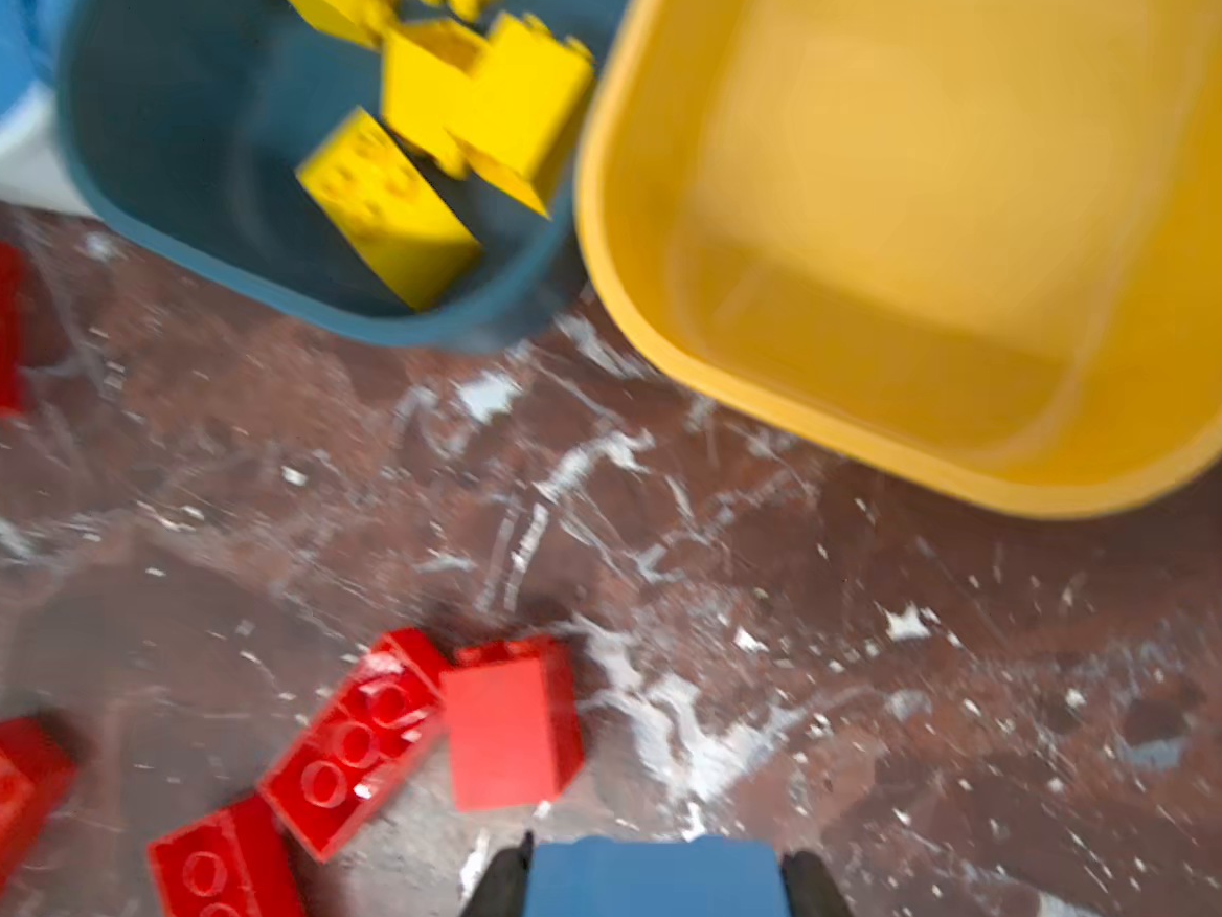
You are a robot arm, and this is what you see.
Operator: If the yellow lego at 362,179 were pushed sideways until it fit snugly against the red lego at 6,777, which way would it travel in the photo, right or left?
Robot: Left
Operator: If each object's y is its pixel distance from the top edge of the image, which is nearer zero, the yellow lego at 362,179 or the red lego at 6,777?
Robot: The yellow lego
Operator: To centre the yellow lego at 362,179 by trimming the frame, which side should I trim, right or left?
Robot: Right
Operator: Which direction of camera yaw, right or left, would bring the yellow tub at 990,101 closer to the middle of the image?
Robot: Right
